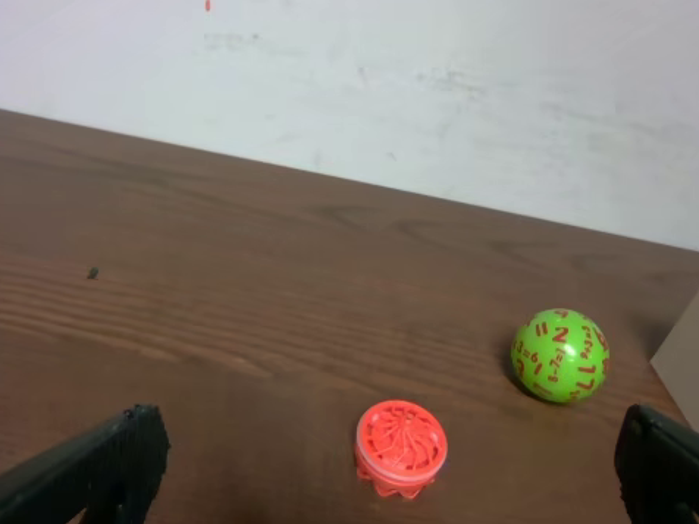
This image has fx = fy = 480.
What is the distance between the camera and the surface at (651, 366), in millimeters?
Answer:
~393 millimeters.
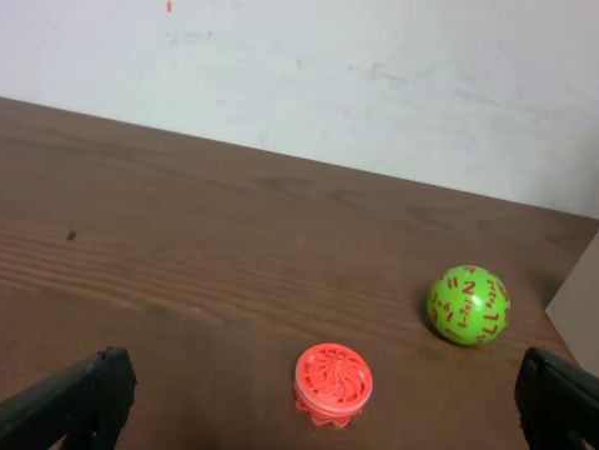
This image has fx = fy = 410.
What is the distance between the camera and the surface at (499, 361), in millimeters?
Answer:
~334 millimeters.
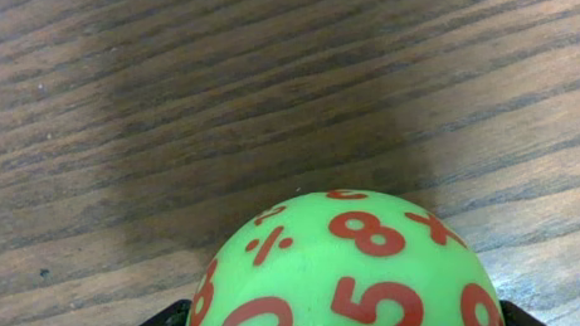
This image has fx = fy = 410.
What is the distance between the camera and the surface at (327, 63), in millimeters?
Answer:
~113 millimeters.
